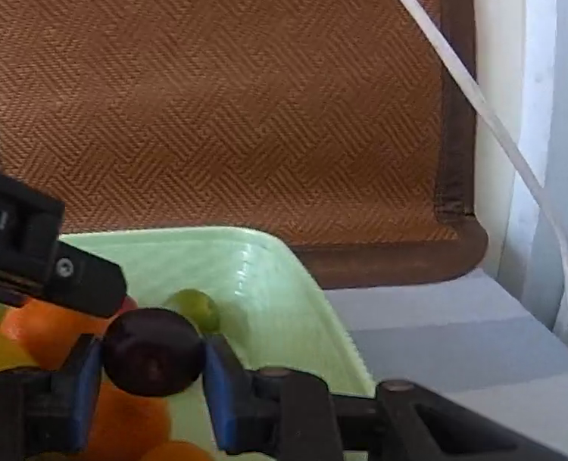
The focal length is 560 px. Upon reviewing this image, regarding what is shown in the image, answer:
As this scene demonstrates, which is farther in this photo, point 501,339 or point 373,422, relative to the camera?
point 501,339

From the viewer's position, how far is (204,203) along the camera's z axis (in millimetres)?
395

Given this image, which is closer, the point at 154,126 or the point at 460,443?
the point at 460,443

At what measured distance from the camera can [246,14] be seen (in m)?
0.354

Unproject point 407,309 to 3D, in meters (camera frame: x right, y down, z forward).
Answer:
(0.072, 0.044, 0.318)

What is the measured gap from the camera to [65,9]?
0.329 m

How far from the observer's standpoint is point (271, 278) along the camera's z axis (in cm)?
24.8

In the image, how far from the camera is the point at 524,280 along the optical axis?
0.439 meters

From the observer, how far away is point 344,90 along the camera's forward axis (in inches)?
15.03

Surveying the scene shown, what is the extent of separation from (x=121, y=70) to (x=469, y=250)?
0.877 ft

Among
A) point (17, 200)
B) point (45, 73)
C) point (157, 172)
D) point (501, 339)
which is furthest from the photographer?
point (157, 172)

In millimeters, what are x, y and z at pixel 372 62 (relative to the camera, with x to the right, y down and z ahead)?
(65, -114, 379)

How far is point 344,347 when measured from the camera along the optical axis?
0.570ft

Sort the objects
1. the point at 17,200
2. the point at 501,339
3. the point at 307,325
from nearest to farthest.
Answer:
the point at 17,200, the point at 307,325, the point at 501,339

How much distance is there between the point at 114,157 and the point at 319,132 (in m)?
0.143

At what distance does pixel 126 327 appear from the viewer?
0.133 m

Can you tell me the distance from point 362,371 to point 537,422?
0.109 m

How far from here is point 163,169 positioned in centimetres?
38.1

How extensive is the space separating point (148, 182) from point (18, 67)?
0.121 m

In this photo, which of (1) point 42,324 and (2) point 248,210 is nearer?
(1) point 42,324

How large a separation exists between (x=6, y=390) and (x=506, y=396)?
0.214 m

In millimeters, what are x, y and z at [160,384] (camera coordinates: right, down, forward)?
(-29, 38, 132)

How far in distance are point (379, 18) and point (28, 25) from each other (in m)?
0.238
